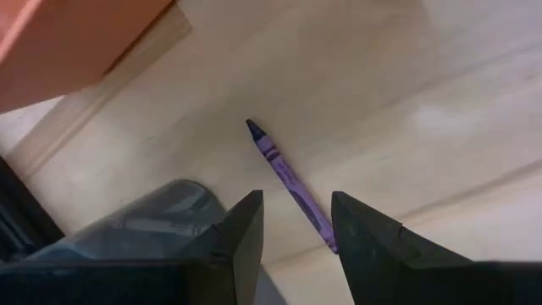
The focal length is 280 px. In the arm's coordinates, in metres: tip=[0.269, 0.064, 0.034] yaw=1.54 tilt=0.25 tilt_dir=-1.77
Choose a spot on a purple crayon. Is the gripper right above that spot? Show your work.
Purple crayon: pixel (303, 198)
Going straight down, the gripper lands at: (312, 165)
Gap right in the image: about -0.003 m
Gap up in the image: about -0.019 m
Image right, in the arm's axes = (cos(yaw), sin(yaw)) = (cos(1.54), sin(1.54)) = (0.031, 1.000)
Image up, in the arm's axes = (-sin(yaw), cos(yaw)) = (-1.000, 0.031)
Move = gap right * image right + gap up * image up = -0.003 * (0.031, 1.000) + (-0.019) * (-1.000, 0.031) = (0.019, -0.004) m
Target = tip + move = (0.269, 0.064) + (0.019, -0.004) = (0.288, 0.060) m
Length of the move = sqrt(0.019^2 + (-0.004)^2) = 0.019 m
Lined up (within 0.02 m)? 0.019 < 0.02, so yes
